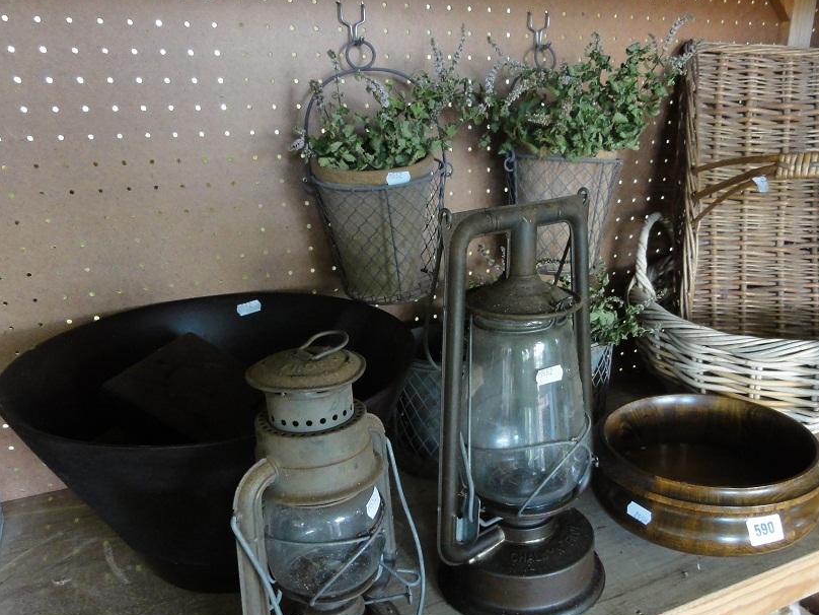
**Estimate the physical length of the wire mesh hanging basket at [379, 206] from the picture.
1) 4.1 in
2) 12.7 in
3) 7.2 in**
2) 12.7 in

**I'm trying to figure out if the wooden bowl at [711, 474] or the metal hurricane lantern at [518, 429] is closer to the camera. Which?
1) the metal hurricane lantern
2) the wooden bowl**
1) the metal hurricane lantern

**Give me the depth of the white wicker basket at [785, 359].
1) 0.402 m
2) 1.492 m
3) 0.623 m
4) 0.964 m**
4) 0.964 m

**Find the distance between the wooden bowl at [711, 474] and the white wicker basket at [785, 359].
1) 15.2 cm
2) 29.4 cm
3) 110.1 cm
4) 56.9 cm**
1) 15.2 cm

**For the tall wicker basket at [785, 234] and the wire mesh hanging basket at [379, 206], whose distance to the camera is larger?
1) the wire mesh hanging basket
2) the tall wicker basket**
2) the tall wicker basket

